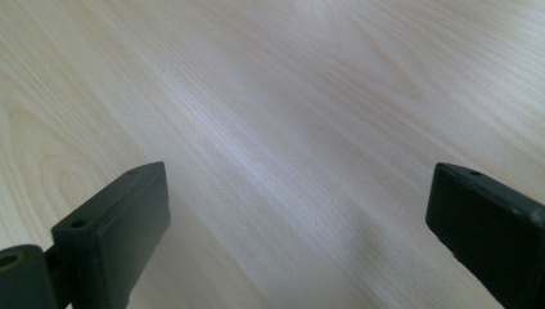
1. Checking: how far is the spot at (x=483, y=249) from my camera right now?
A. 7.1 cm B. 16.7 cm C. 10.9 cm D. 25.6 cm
A.
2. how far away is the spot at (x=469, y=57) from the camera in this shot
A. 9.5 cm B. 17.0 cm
B.
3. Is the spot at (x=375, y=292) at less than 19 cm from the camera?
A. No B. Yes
B.
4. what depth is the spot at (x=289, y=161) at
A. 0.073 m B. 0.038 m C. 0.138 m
C.
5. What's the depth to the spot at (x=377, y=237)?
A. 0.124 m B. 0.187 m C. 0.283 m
A.
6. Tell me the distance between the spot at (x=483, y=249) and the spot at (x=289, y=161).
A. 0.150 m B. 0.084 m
B.
